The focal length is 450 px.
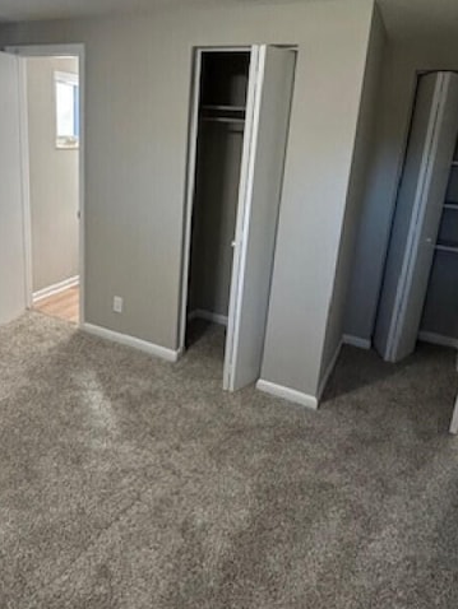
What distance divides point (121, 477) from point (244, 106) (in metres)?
2.55

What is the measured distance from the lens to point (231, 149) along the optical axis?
3449mm

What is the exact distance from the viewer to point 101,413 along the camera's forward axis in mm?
2647

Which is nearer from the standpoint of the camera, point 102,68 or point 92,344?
point 102,68

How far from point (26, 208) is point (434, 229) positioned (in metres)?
3.15

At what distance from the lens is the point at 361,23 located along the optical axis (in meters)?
2.13

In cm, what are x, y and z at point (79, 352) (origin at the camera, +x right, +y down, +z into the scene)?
(-108, 32, 324)

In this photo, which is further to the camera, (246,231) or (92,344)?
(92,344)

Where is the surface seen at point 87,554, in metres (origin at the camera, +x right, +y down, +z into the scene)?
(-0.55, 0.94, 1.86)

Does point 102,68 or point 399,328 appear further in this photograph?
point 399,328

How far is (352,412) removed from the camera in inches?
115

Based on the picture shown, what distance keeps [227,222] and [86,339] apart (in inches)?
57.6

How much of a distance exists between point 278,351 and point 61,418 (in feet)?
4.40

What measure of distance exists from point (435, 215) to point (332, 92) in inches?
58.6

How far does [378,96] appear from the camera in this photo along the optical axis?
3.10 m

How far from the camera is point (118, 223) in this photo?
3.16 m

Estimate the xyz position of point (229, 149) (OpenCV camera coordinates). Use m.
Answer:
(-0.01, -1.25, 3.46)

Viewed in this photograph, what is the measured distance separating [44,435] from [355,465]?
5.28 ft

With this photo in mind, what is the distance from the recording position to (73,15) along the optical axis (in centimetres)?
270

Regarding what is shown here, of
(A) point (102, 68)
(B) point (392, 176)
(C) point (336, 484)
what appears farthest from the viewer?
(B) point (392, 176)

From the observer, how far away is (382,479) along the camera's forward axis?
2.41m

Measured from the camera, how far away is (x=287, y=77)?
2.36 meters

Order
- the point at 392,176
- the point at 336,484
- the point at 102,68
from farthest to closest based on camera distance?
the point at 392,176 → the point at 102,68 → the point at 336,484
